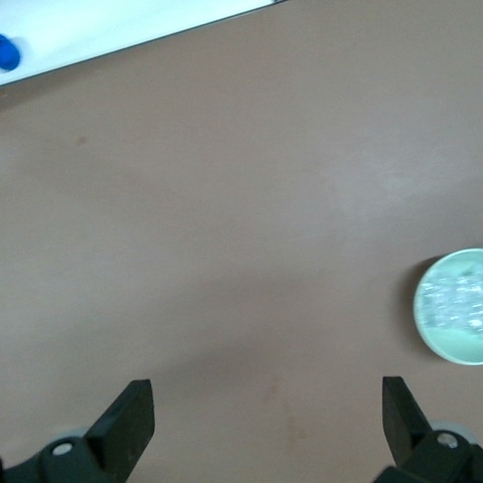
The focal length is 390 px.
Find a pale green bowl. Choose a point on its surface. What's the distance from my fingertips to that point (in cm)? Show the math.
Where the fingertips would meet: at (268, 384), depth ≈ 16.4 cm
Pale green bowl: at (458, 346), depth ≈ 46.6 cm
Forward = object depth − fingertip depth = 46.6 − 16.4 = 30.2 cm
Right of the fingertips ≈ 20.8 cm
Down from the fingertips ≈ 6.5 cm
Straight-line distance = √(forward² + right² + down²) = √(30.2² + 20.8² + 6.5²) = 37.2 cm
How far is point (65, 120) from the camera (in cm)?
50.3
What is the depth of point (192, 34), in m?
0.497
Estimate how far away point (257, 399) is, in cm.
50.5
